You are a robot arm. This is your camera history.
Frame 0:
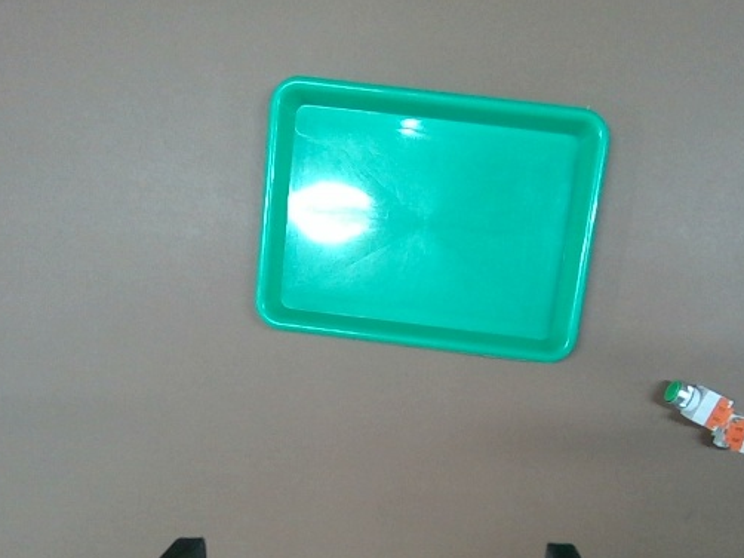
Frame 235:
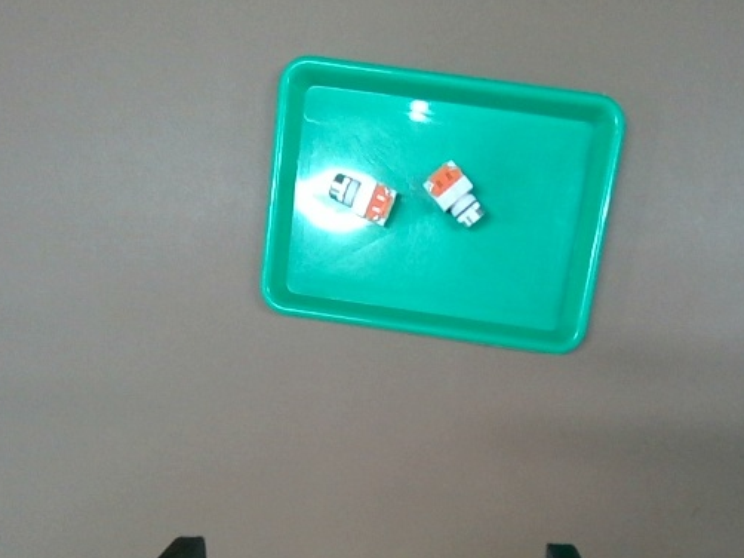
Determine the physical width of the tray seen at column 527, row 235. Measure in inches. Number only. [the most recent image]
13
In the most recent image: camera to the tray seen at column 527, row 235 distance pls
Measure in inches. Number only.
23
